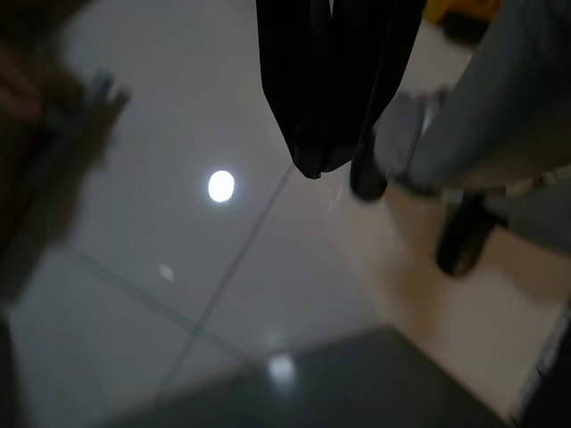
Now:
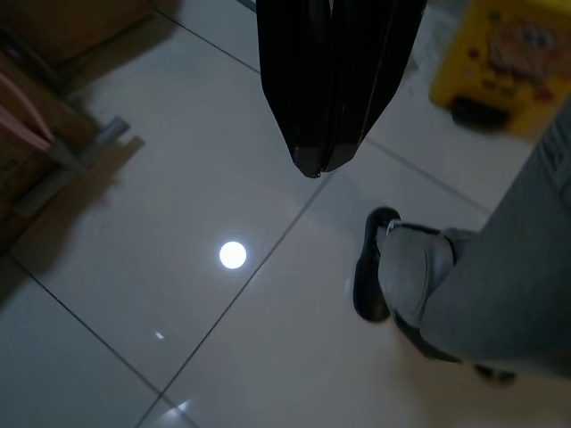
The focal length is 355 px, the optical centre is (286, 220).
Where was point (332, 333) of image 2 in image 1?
[343, 257]
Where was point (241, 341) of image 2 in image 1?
[261, 274]
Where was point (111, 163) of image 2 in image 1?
[103, 120]
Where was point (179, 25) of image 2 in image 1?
out of view
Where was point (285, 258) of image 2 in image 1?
[291, 194]
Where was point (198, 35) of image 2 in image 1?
out of view
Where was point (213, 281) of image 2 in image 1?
[226, 224]
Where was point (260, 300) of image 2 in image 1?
[274, 236]
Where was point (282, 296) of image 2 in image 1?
[293, 230]
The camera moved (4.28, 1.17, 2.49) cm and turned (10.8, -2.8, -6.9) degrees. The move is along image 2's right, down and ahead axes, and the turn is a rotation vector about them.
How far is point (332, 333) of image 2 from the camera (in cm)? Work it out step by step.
Match in image 1: (343, 257)
Lens distortion: small
Without the rotation = (343, 257) rotated by (-10.8, 2.8, 6.9) degrees = (354, 335)
Disparity in x = 354 - 332 = 22 px
Pixels from centre = 354 - 286 = 68 px
Depth = (focal length · move right - pixels from centre · move ahead) / disparity = (355 · 4.28 - 68 · 2.49) / 22 = (1519.4 - 169.32) / 22 = 1350.08 / 22 = 61.4 cm
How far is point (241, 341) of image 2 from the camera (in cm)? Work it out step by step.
Match in image 1: (261, 274)
Lens distortion: small
Without the rotation = (261, 274) rotated by (-10.8, 2.8, 6.9) degrees = (267, 342)
Disparity in x = 267 - 241 = 26 px
Pixels from centre = 267 - 286 = -19 px
Depth = (focal length · move right - pixels from centre · move ahead) / disparity = (355 · 4.28 - (-19) · 2.49) / 26 = (1519.4 - (-47.31)) / 26 = 1566.71 / 26 = 60.3 cm
